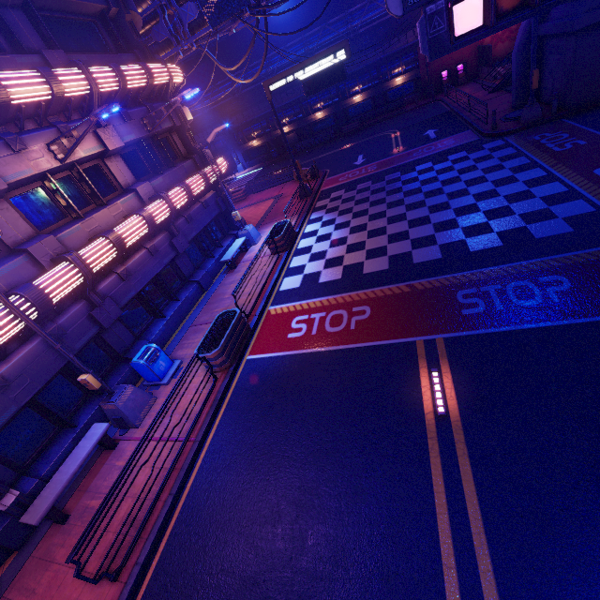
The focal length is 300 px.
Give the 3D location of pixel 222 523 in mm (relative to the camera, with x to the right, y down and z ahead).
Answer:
(-1595, 4612, 6188)

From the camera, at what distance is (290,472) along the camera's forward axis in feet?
21.3

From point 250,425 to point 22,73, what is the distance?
38.7 ft

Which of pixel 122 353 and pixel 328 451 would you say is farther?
pixel 122 353

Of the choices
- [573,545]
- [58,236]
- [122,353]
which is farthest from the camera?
[122,353]

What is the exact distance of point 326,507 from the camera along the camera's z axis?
5699mm

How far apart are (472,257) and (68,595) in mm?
13186

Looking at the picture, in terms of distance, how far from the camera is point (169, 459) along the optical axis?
7742 mm

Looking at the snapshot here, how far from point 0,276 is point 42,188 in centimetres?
358

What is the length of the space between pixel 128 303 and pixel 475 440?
12105 mm

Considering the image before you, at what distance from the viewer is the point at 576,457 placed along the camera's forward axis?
193 inches

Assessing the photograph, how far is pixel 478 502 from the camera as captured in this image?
493 cm

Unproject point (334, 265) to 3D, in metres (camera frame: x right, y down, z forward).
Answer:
(1.46, -1.46, 12.80)

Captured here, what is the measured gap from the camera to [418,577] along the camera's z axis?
177 inches

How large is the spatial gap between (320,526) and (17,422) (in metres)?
8.74

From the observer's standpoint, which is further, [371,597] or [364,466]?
[364,466]

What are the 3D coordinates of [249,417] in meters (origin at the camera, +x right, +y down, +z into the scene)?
(-1.35, 3.17, 8.09)

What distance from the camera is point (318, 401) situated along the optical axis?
766cm

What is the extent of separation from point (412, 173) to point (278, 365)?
48.6 ft

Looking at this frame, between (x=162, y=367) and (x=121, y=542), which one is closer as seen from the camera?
(x=121, y=542)

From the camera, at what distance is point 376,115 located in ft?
124

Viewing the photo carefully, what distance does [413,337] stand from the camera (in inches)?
320

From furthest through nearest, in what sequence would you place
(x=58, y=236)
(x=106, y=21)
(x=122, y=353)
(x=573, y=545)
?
(x=106, y=21) > (x=122, y=353) > (x=58, y=236) > (x=573, y=545)
